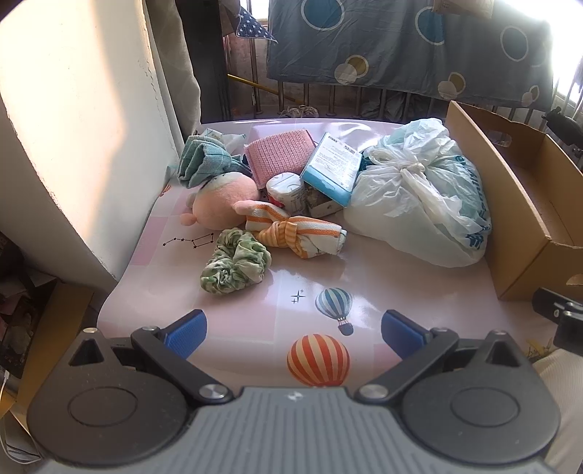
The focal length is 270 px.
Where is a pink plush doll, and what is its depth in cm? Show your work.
Location: (211, 204)
Edge pixels: (198, 223), (253, 180)
Size in the image = sqrt((253 - 198)**2 + (223 - 180)**2) = 70 px
Physical size ~ 9.5 cm
Depth = focal length * physical size / size in the image = 270 * 9.5 / 70 = 36.6 cm
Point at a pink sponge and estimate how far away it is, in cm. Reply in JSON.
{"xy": [284, 152], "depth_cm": 38.2}
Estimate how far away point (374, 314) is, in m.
0.28
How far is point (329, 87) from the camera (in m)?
1.39
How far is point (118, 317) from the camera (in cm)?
28.5
